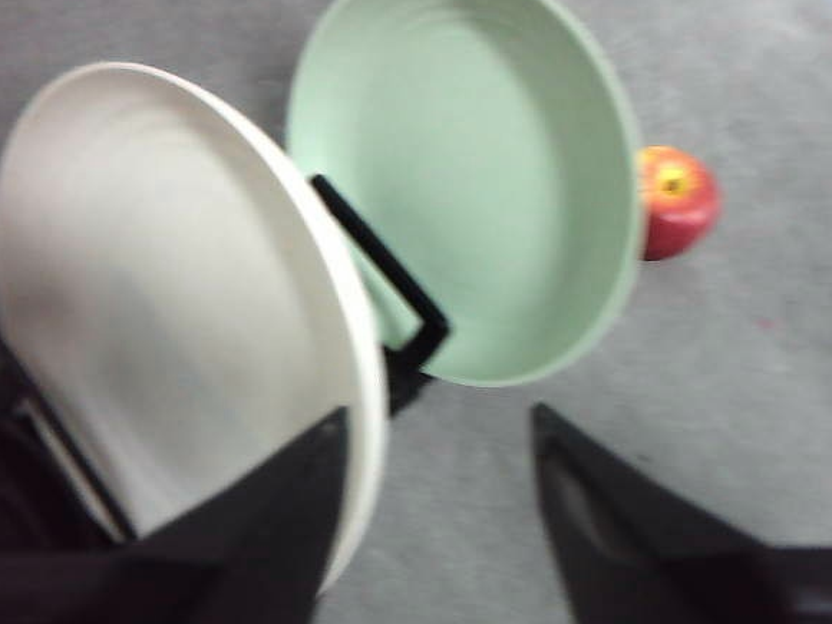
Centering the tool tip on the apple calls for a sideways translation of 0.155 meters to the right.
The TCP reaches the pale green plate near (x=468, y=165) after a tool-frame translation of 0.013 meters to the right, 0.020 meters up and 0.205 meters forward.
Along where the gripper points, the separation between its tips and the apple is 0.306 meters.
